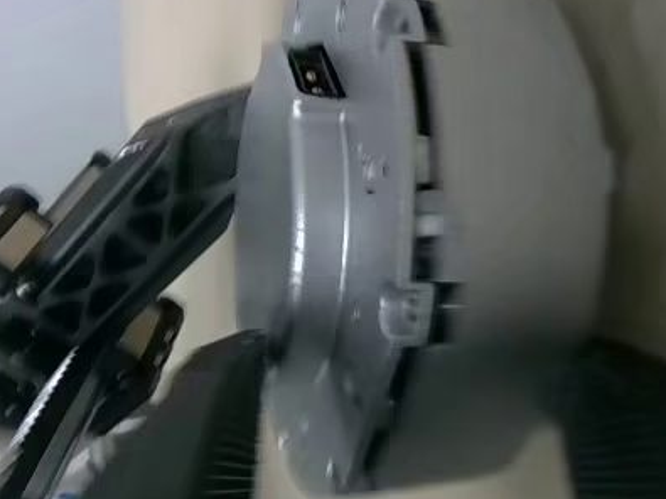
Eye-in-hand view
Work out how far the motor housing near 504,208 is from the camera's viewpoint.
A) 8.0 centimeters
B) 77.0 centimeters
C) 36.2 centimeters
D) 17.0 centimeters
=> A
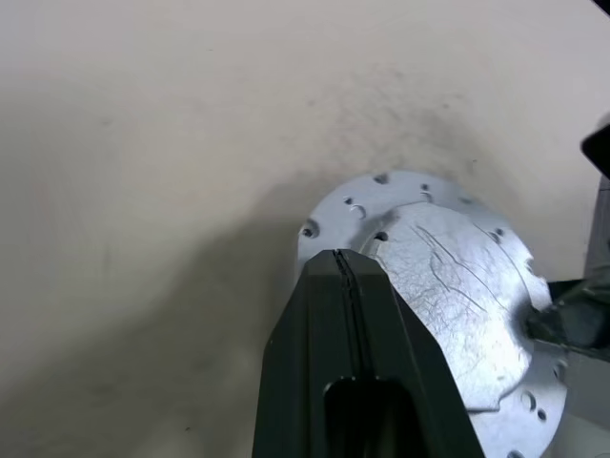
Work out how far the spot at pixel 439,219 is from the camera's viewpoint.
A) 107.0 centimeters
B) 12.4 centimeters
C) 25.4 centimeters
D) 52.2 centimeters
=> B
